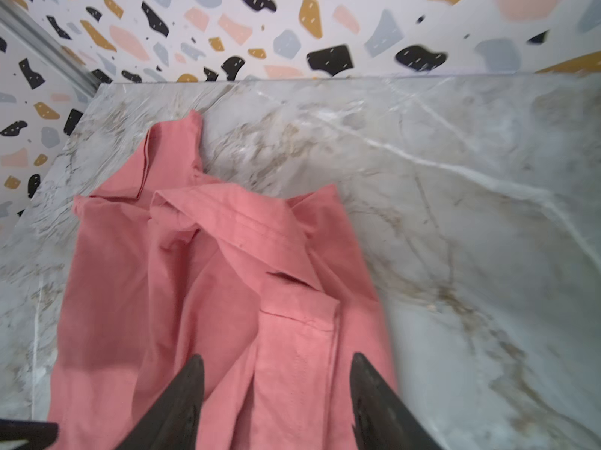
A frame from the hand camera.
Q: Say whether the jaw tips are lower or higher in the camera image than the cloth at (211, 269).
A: lower
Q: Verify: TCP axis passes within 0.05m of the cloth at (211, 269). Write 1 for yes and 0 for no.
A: 0
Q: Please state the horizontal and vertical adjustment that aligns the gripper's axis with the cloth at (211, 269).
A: left: 0.068m and down: 0.076m
